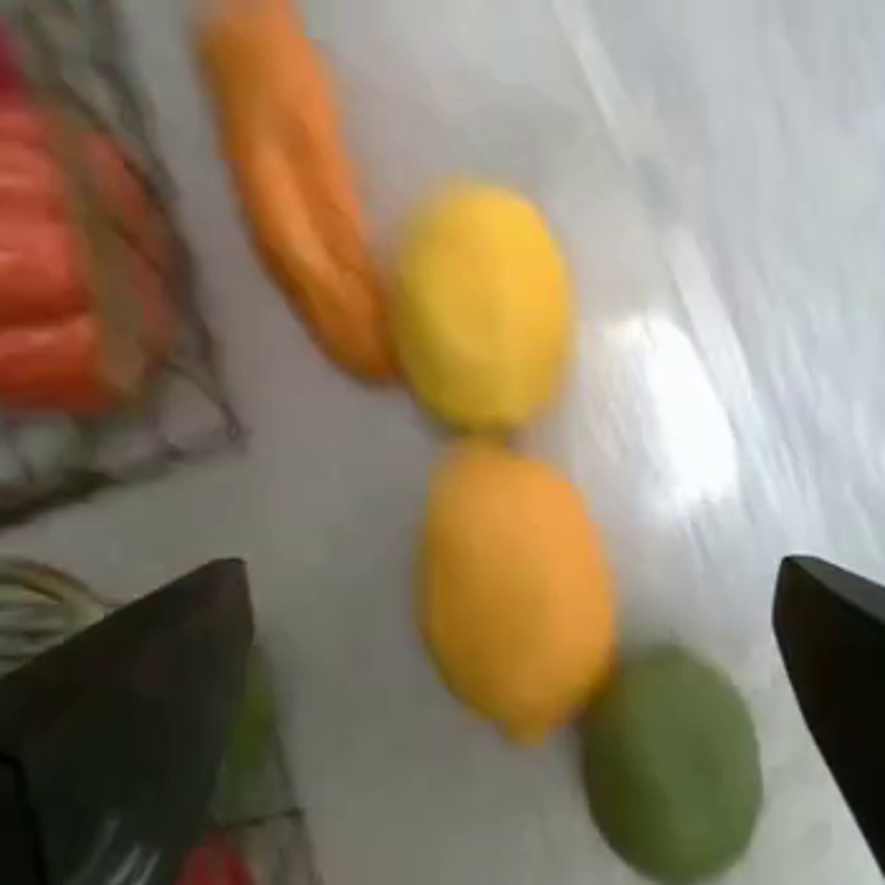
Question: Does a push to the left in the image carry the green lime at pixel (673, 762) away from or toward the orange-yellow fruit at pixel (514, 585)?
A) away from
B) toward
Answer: B

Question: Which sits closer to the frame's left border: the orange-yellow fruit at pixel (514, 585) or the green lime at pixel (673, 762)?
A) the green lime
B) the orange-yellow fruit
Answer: B

